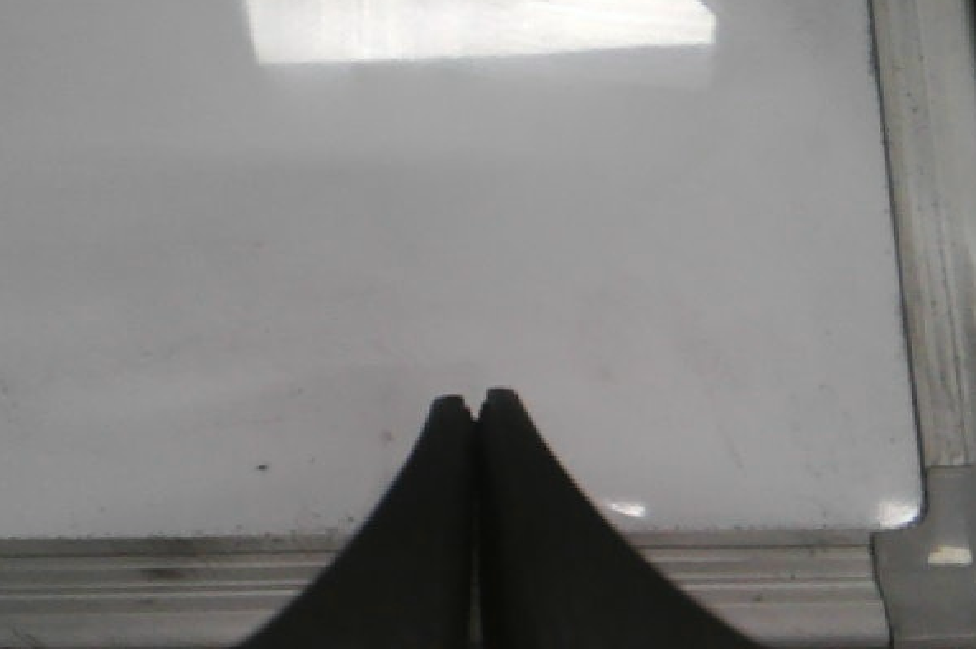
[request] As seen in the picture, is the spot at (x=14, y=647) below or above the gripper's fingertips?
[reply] below
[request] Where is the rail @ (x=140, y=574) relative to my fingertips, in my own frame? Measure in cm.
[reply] 6.7 cm to the left; 4.9 cm down; 3.1 cm forward
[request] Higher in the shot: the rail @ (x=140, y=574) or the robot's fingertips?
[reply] the robot's fingertips
